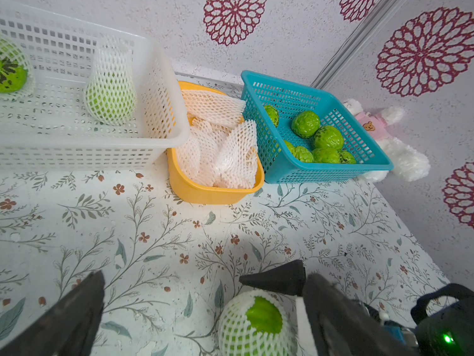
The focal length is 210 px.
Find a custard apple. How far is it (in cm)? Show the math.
Pixel: (253, 324)
Edge pixels: (218, 322), (290, 322)
Size in pixels = 290 - 218 = 72 px
Real size ≈ 7.6 cm
Depth = focal length · real size / size in pixels = 210 · 7.6 / 72 = 22.2 cm
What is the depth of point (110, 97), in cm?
32.3
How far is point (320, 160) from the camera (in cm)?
48.8
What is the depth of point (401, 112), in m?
0.599
